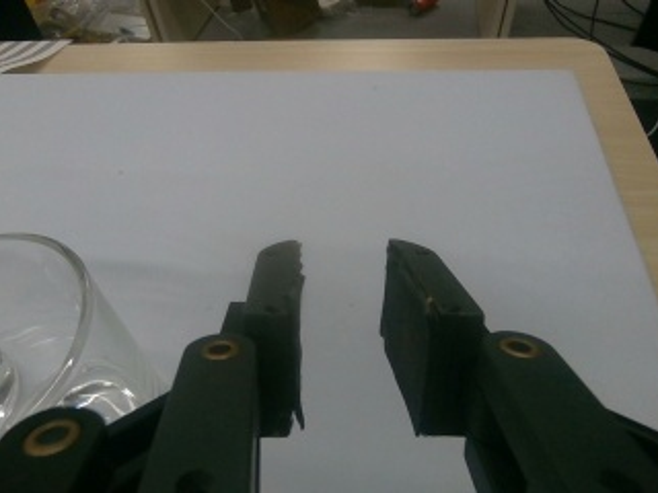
Along the optical axis, what's the offset from the white mat at 443,144 to the point at 77,103? Measure in mm. Roughly is fine.
59
the depth at the point at 85,374? Measure in mm. Roughly is fine.
113
For the point at 379,29 and the point at 52,85, whose distance to the camera is larger?
point at 379,29
Check: the point at 194,66 nearer than 1000 millimetres to camera?
yes
how far away is the point at 461,218 from the camera in this shot
Measure in mm. Roughly is fine.
235
Depth of the point at 293,109 from the viewer? Measure in mm. Roughly is fine.
305
